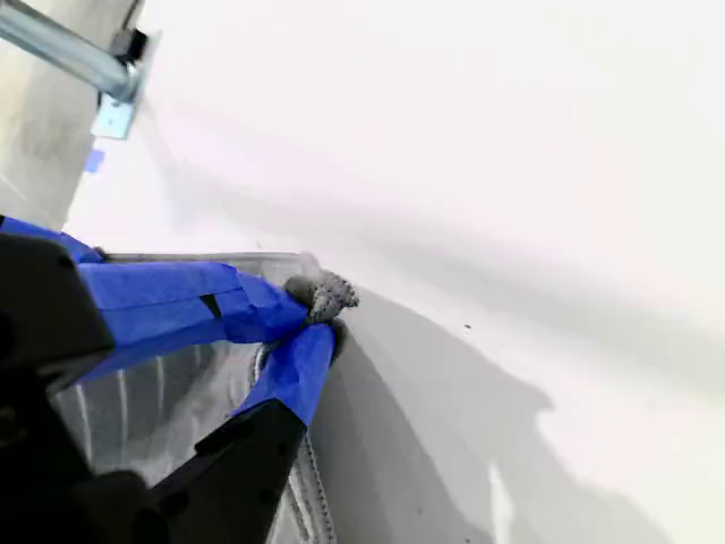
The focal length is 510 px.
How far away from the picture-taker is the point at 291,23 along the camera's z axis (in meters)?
0.27

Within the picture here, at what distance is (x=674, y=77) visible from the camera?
0.15 metres

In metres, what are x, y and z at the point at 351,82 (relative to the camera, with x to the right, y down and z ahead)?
(-0.007, -0.085, 0.230)

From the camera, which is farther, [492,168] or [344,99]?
[344,99]

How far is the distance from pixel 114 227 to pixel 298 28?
18.1cm

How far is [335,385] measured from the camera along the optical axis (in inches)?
7.95

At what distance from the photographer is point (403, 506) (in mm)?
174

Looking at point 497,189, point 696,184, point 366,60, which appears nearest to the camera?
point 696,184

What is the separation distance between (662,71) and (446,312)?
0.10 meters

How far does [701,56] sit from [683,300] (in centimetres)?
7.0

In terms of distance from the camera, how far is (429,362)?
0.18 metres

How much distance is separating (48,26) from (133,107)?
2.60 inches

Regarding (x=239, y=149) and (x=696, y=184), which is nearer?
(x=696, y=184)

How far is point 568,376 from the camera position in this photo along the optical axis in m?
0.15

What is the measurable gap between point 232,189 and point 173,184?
0.06 m

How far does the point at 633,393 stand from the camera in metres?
0.14

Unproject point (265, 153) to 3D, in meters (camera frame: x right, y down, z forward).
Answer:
(-0.051, -0.059, 0.258)

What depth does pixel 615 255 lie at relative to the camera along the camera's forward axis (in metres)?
0.15

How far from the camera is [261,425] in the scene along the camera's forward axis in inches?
3.71

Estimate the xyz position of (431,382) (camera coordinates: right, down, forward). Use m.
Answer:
(0.022, 0.039, 0.178)

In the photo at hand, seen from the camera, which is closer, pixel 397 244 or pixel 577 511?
pixel 577 511

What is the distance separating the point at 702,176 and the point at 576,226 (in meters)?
0.04

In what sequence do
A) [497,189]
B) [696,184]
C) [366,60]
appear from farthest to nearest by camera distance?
[366,60], [497,189], [696,184]
